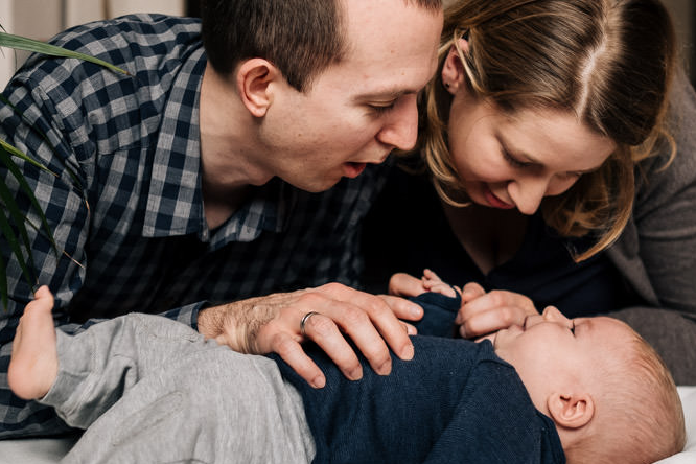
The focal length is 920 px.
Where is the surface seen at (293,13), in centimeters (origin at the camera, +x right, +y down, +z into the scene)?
(-7, -27, 116)

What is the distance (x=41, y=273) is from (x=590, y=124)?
0.75 metres

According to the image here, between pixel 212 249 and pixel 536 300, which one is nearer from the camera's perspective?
pixel 212 249

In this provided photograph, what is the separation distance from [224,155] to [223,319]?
9.2 inches

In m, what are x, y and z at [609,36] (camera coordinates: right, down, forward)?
(0.37, -0.27, 1.28)

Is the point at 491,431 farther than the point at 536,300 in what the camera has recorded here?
No

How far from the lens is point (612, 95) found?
4.10 feet

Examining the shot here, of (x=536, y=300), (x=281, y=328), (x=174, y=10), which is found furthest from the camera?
(x=174, y=10)

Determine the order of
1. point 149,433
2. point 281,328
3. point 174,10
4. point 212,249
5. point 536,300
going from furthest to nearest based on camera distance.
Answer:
1. point 174,10
2. point 536,300
3. point 212,249
4. point 281,328
5. point 149,433

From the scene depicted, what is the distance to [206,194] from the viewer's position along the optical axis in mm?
1398

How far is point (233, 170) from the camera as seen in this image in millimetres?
1332

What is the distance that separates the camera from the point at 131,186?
1254 mm

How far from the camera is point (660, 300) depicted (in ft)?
5.31

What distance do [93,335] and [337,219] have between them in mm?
588

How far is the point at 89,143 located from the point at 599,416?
740 millimetres

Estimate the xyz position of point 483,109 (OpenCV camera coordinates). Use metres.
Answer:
(0.20, -0.18, 1.33)

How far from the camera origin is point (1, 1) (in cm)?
220

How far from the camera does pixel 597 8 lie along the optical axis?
4.24 feet

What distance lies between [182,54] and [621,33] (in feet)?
2.04

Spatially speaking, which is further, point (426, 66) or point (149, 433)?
point (426, 66)

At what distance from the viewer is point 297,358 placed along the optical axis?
3.50 ft

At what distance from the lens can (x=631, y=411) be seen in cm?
116

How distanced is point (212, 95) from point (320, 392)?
45cm
